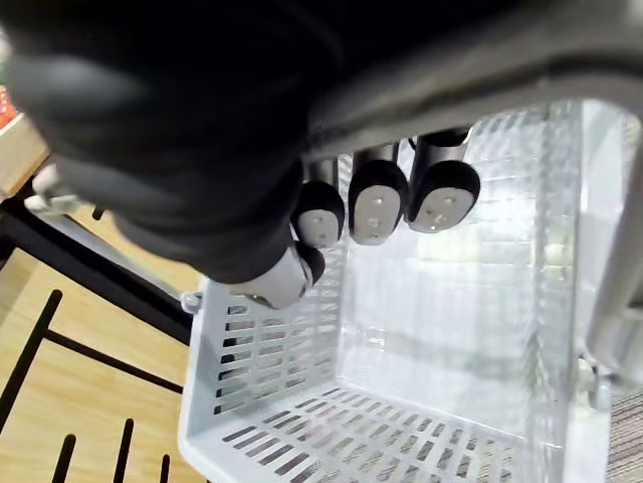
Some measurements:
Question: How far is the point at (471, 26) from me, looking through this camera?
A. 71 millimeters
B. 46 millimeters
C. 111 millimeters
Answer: B

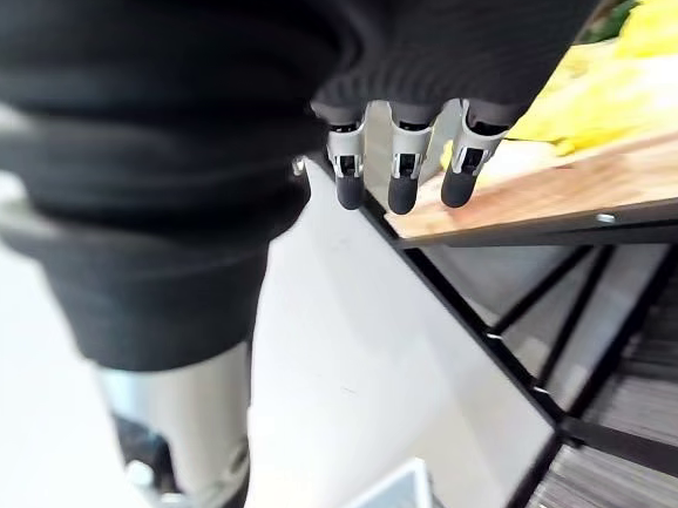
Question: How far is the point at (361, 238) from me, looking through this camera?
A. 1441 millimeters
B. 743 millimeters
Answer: B

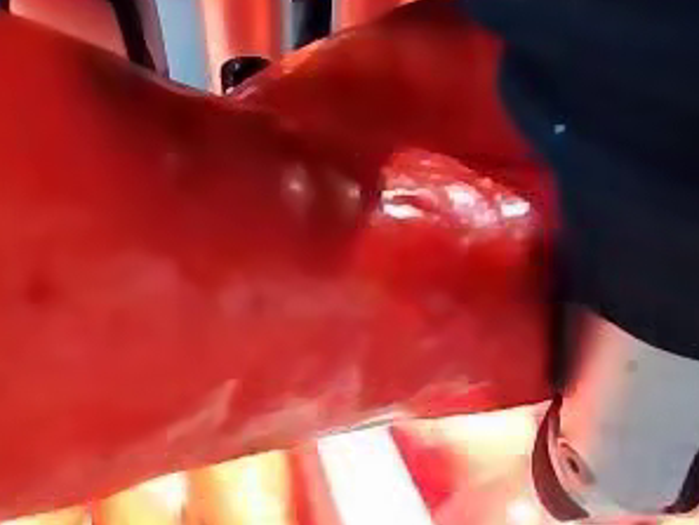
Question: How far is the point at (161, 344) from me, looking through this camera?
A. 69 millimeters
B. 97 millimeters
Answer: A

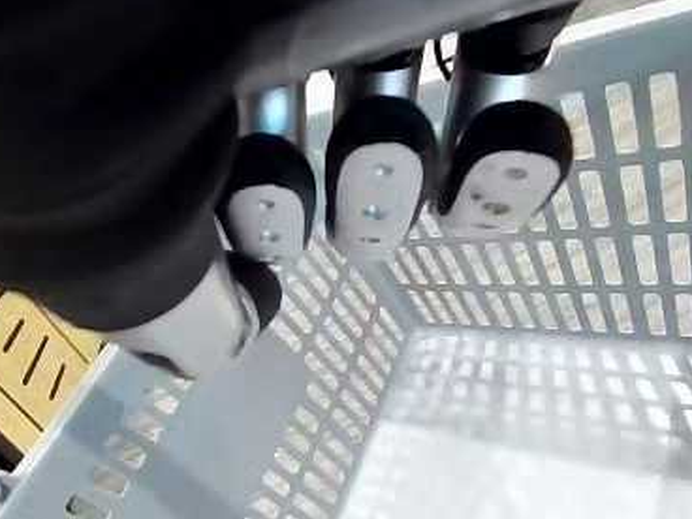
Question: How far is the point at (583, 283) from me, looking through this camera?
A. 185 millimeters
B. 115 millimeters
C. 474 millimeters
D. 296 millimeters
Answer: D

